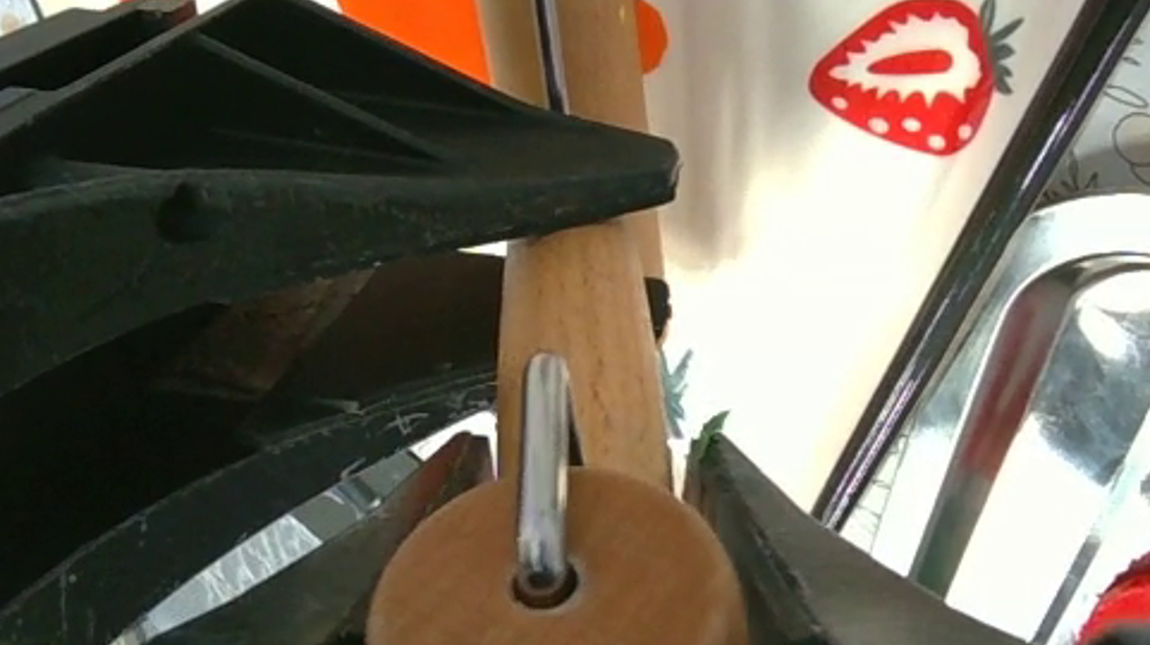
1. which way would the printed strawberry at (904, 80) have to go, left or right, to be in the middle of the frame horizontally? Format: JSON
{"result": "left"}
2. Is the width of the printed strawberry at (904, 80) larger than 4.1 centimeters? Format: JSON
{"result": false}
